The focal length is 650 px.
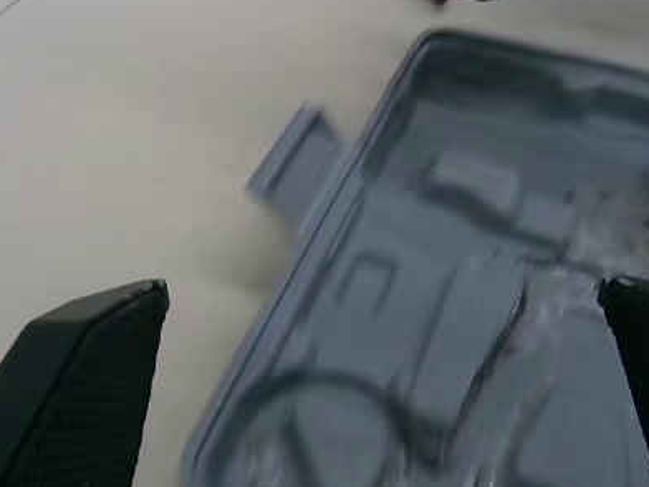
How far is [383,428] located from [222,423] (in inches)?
1.57

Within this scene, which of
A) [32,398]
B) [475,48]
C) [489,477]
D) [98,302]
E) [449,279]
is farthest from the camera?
[475,48]

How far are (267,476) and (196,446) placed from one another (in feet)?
0.060

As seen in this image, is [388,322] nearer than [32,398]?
No

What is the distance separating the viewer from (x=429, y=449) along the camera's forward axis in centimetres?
16.0

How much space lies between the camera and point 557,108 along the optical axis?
236 millimetres

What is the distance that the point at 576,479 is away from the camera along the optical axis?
15.5 centimetres

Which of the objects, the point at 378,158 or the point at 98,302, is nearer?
the point at 98,302

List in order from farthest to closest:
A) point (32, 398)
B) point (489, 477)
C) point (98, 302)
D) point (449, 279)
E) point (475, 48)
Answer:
1. point (475, 48)
2. point (449, 279)
3. point (489, 477)
4. point (98, 302)
5. point (32, 398)

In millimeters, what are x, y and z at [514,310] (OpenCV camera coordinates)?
(54, 19, 185)

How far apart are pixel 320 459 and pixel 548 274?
0.089 m

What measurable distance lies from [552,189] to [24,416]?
0.191 m

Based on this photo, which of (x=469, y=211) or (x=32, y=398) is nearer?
(x=32, y=398)

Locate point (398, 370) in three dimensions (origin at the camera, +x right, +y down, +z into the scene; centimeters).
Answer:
(1.9, 3.4, 17.3)

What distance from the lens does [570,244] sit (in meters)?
0.201

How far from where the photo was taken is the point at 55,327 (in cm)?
7.4

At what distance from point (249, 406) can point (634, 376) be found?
99 millimetres

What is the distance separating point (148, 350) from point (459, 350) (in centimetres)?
10.5

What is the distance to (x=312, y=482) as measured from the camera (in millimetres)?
153

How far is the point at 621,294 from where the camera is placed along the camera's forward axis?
0.311 feet

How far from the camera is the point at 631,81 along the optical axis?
22.7 centimetres

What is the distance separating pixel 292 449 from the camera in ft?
0.517

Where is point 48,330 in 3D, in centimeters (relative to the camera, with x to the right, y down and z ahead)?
(-3.1, 1.0, 7.3)
